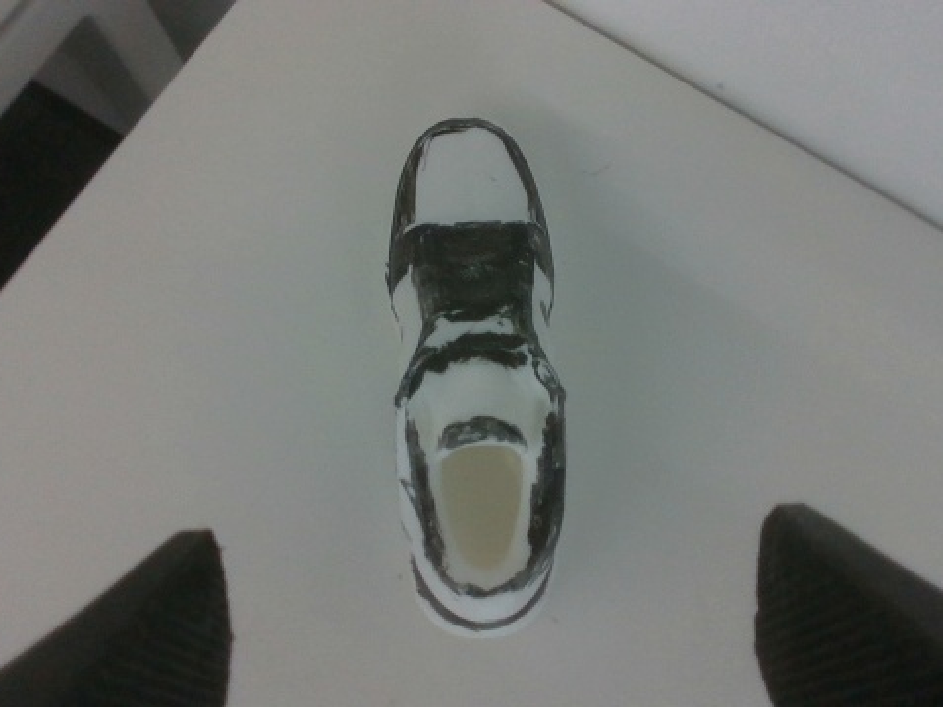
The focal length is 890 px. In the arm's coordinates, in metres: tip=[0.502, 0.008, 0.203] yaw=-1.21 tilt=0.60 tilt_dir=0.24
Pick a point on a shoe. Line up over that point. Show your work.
Shoe: at (480, 399)
Where the gripper would land: (457, 574)
Error right in the picture ~ 0.005 m
Error up in the picture ~ 0.045 m
Picture right, in the arm's axes = (cos(yaw), sin(yaw)) = (cos(-1.21), sin(-1.21)) = (0.353, -0.936)
Picture up, in the arm's axes = (-sin(yaw), cos(yaw)) = (0.936, 0.353)
Move = error right * picture right + error up * picture up = 0.005 * (0.353, -0.936) + 0.045 * (0.936, 0.353) = (0.044, 0.011) m
New position = tip + move = (0.502, 0.008) + (0.044, 0.011) = (0.546, 0.019) m
Distance to move = sqrt(0.044**2 + 0.011**2) = 0.045 m
Already lined up (within 0.02 m)? 0.045 >= 0.02, so no
